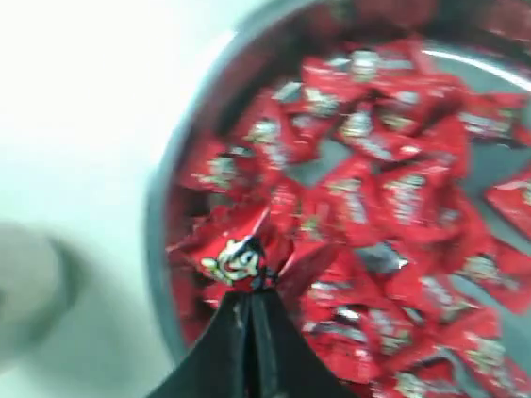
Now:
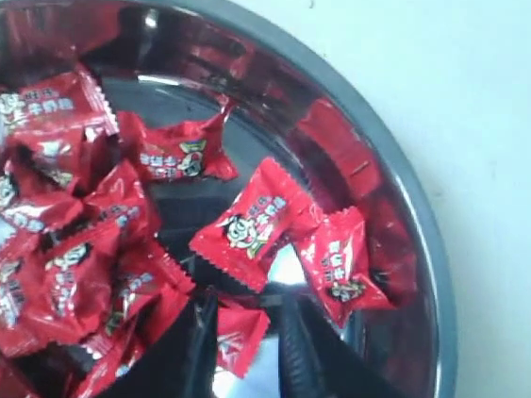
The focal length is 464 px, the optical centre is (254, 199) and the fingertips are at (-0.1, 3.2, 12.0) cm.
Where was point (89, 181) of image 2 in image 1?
[423, 128]
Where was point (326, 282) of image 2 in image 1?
out of view
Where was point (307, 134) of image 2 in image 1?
out of view
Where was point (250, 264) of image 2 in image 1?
out of view
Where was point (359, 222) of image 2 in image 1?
out of view
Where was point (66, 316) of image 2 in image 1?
[407, 224]
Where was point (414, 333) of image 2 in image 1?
out of view
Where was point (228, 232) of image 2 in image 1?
[524, 190]
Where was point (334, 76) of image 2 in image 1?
out of view
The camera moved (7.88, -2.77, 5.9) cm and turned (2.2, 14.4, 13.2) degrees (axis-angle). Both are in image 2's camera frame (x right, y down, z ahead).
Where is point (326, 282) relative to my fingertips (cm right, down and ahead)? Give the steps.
Same point in image 1: out of view, so can't triangulate
Depth by eye ≈ 17.2 cm
Right of the camera = (x − centre x) × depth ÷ focal length = (326 − 254) × 17.2 ÷ 464 = 2.7 cm
Down from the camera = (y − centre y) × depth ÷ focal length = (282 − 199) × 17.2 ÷ 464 = 3.1 cm
Offset = (right, down, depth) − fingertips = (2.7, 3.1, 17.2) − (-0.1, 3.2, 12.0) = (2.8, -0.1, 5.2) cm
Between the fingers? no
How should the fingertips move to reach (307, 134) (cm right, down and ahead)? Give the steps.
Same point in image 1: out of view, so can't triangulate
Depth by eye ≈ 17.4 cm
Right of the camera = (x − centre x) × depth ÷ focal length = (307 − 254) × 17.4 ÷ 464 = 2.0 cm
Down from the camera = (y − centre y) × depth ÷ focal length = (134 − 199) × 17.4 ÷ 464 = -2.4 cm
Offset = (right, down, depth) − fingertips = (2.0, -2.4, 17.4) − (-0.1, 3.2, 12.0) = (2.1, -5.6, 5.4) cm
Between the fingers? no
